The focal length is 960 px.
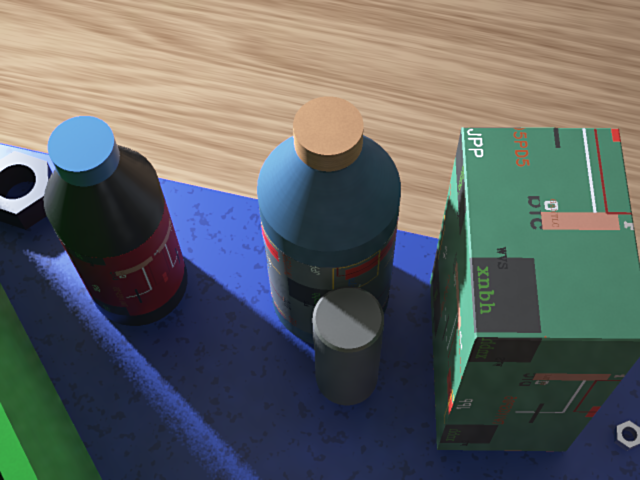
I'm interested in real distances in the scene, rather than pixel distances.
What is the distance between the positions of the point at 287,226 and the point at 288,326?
0.117 meters

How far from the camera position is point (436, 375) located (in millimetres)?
520

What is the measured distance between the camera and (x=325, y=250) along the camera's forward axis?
439 millimetres

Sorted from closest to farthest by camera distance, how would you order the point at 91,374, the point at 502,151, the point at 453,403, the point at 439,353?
the point at 502,151
the point at 453,403
the point at 439,353
the point at 91,374

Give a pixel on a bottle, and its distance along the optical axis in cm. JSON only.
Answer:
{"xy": [327, 212], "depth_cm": 42.9}

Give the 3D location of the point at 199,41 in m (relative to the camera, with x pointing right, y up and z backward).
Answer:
(-0.179, 0.295, -1.434)

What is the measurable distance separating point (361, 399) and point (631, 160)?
92.1 cm

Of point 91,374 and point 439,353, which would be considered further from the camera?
point 91,374

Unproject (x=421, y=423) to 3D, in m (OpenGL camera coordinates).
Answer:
(0.055, -0.099, -0.522)

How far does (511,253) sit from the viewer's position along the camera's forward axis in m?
0.391

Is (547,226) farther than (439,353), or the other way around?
(439,353)

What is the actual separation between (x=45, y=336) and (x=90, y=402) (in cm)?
4.9

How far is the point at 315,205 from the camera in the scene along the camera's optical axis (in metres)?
0.428

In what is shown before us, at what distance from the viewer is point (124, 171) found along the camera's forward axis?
17.82 inches

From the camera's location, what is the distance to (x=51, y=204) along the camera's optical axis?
18.19 inches

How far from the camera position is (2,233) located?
22.83 inches

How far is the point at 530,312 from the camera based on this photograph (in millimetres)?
379

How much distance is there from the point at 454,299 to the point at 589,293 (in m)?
0.075
